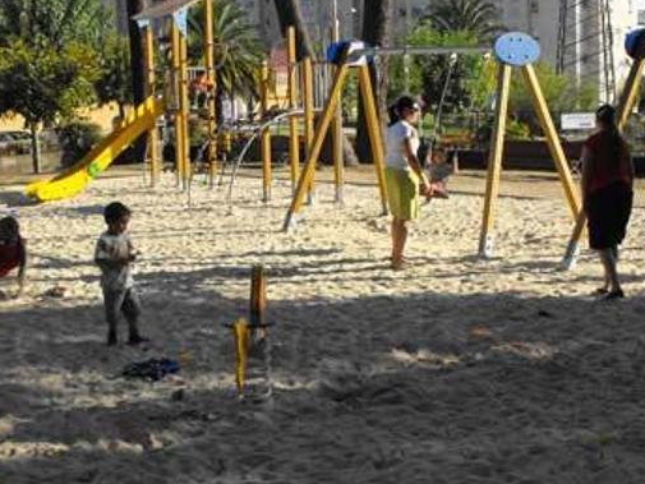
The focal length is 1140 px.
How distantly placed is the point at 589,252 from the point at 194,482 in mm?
7744

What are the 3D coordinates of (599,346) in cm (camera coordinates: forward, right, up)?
(789, 193, -73)

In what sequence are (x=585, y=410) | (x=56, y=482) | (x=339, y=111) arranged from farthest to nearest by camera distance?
1. (x=339, y=111)
2. (x=585, y=410)
3. (x=56, y=482)

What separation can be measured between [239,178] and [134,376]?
1629 centimetres

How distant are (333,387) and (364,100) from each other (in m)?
8.79

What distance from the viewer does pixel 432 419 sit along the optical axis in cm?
633

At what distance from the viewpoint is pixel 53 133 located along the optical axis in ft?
178

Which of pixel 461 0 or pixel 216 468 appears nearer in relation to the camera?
pixel 216 468

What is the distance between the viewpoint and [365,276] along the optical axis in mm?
10872

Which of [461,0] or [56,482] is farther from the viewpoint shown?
[461,0]

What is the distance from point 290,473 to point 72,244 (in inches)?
352

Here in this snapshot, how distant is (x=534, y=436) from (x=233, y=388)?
1941 millimetres

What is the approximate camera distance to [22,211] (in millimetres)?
18240

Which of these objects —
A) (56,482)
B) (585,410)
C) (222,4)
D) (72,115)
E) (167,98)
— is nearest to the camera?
(56,482)

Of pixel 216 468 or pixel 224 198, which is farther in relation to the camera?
pixel 224 198

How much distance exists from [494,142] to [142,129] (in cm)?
965

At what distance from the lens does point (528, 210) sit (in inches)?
652

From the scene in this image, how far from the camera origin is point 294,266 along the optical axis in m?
11.6

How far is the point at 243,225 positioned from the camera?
49.9 ft

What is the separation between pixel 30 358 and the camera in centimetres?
789

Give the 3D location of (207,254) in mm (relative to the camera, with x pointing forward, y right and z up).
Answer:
(12616, -1263, -140)

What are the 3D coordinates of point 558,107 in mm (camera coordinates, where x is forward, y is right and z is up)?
(43619, 9113, 5174)

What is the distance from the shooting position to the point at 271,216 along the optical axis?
16146 mm
